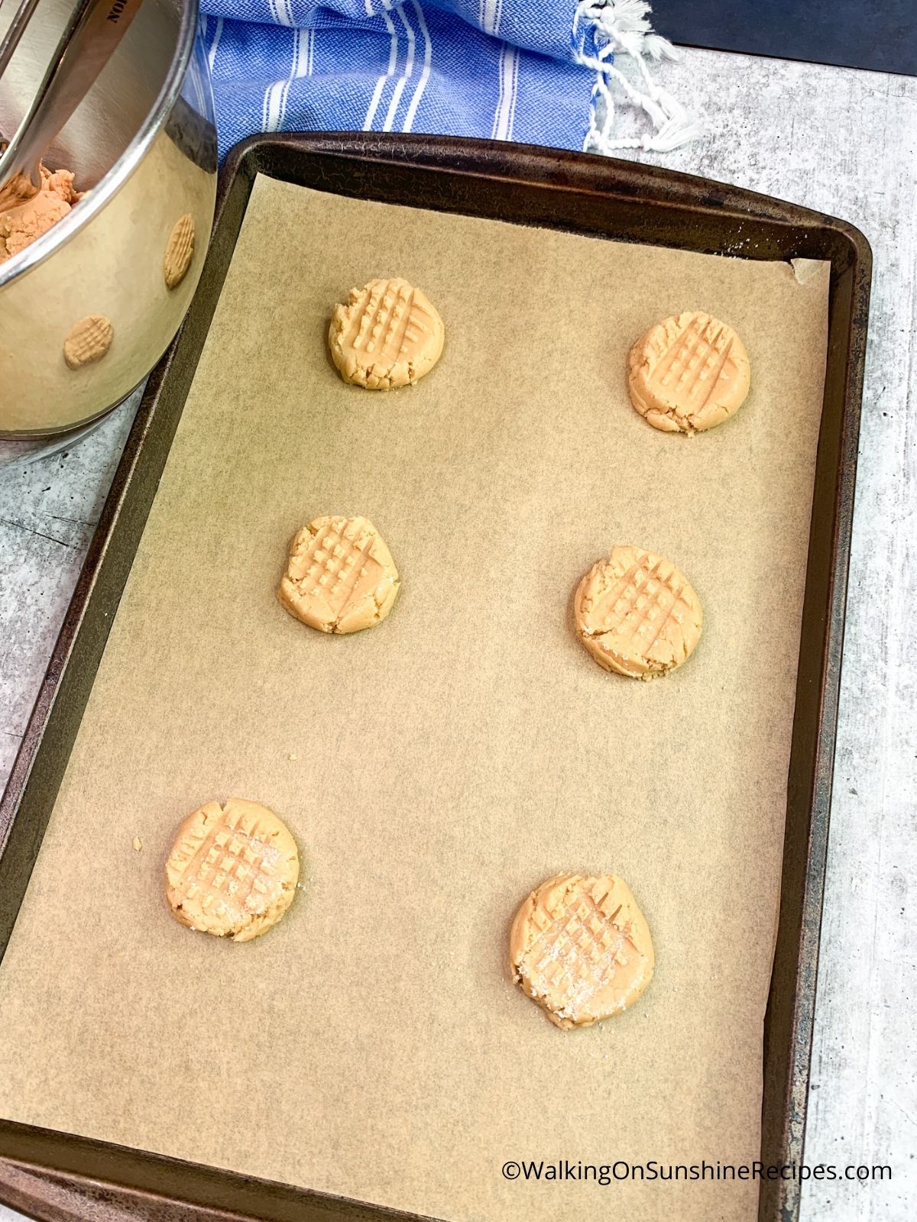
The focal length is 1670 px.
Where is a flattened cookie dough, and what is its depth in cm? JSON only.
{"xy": [581, 948], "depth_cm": 61.8}
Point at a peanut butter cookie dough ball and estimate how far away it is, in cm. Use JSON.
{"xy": [339, 576], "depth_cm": 66.2}
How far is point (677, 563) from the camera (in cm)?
68.2
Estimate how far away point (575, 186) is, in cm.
71.9
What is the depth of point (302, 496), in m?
0.696
